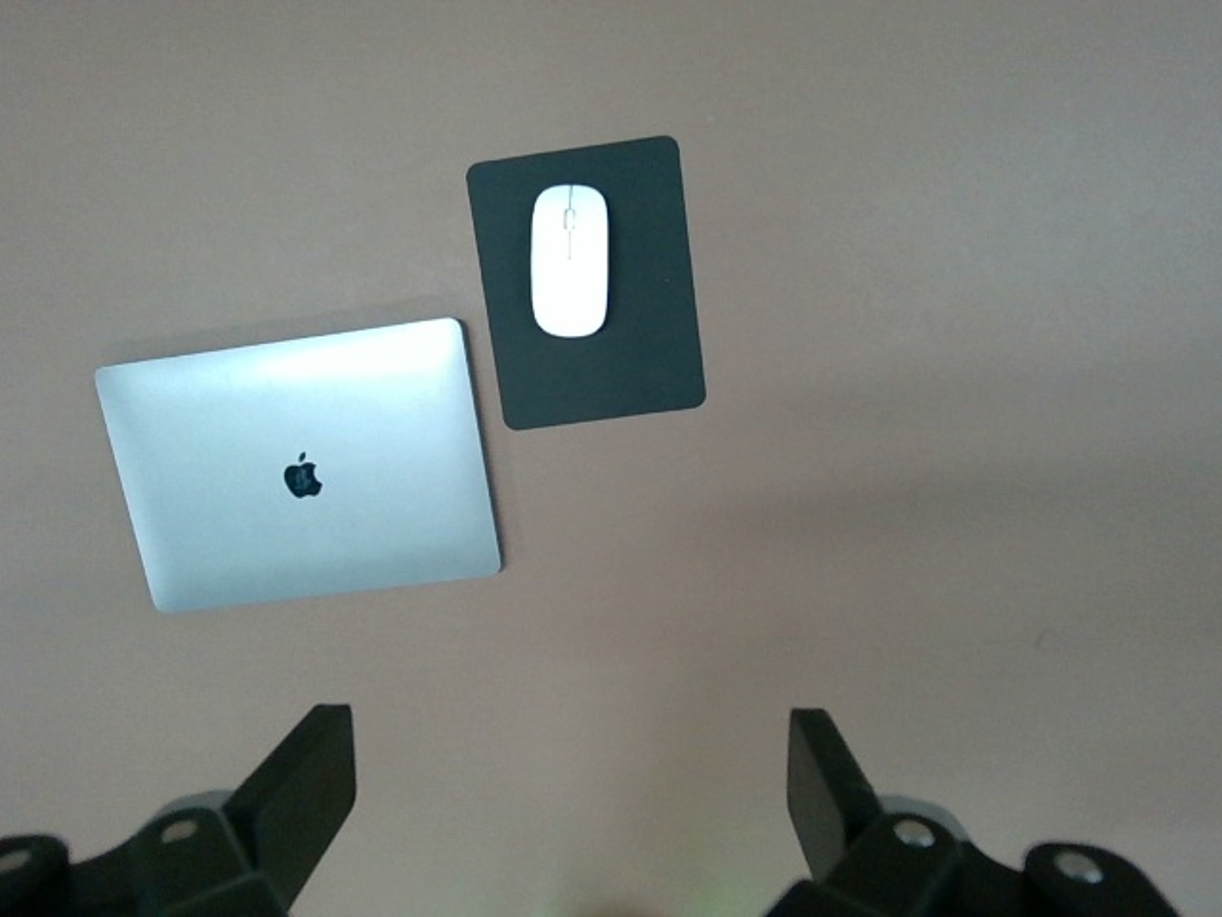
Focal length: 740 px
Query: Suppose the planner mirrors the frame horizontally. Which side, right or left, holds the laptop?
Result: Right
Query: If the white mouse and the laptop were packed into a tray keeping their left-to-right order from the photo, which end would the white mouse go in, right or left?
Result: Right
